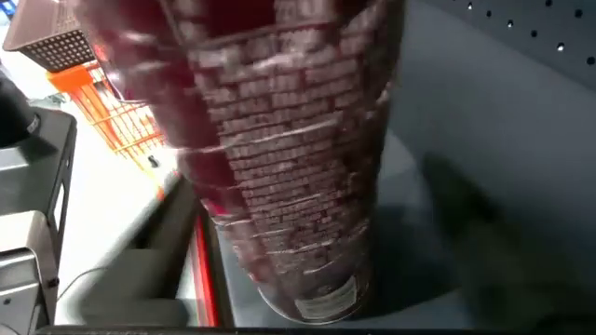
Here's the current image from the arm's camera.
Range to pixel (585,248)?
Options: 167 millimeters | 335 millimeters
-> 167 millimeters
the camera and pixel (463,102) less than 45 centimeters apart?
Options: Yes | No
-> Yes
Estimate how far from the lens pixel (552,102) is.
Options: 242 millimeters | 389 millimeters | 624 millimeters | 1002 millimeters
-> 242 millimeters
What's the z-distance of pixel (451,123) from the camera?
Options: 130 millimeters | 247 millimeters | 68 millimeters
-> 247 millimeters
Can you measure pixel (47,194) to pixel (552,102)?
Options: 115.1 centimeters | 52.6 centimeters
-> 52.6 centimeters
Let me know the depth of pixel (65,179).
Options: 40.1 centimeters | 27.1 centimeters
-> 40.1 centimeters
